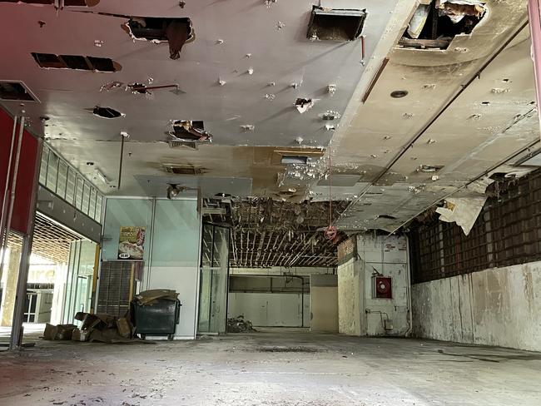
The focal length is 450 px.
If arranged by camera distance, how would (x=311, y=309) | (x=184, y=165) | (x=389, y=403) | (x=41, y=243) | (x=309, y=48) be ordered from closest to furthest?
(x=389, y=403) → (x=309, y=48) → (x=184, y=165) → (x=41, y=243) → (x=311, y=309)

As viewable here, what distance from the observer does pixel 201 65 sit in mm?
4367

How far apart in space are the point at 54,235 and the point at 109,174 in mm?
3604

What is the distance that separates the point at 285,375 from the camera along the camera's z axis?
434 cm

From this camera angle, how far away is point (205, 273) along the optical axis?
11711 mm

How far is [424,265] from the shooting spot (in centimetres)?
1296

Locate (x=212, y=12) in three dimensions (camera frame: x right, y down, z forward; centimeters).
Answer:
(-47, -154, 359)

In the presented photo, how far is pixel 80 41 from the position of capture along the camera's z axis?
13.1ft

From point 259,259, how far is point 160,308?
14.4 metres

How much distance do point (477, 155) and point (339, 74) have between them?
3.79 metres

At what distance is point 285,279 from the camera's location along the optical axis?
27.5 meters

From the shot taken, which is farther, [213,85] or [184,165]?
[184,165]

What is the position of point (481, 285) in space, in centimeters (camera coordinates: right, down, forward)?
(455, 179, 964)

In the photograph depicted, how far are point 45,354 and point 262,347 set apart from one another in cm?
354

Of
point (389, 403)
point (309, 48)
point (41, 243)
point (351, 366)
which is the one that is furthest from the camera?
point (41, 243)

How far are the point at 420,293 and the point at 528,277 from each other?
16.9ft

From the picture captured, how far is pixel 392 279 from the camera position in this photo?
13.7 meters

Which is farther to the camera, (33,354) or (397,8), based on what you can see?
(33,354)

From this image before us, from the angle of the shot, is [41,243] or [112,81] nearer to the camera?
[112,81]

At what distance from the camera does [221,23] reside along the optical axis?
3738mm

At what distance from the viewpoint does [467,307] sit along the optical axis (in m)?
10.2

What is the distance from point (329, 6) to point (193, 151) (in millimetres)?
3995

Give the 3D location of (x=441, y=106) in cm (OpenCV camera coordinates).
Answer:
(209, -119, 546)
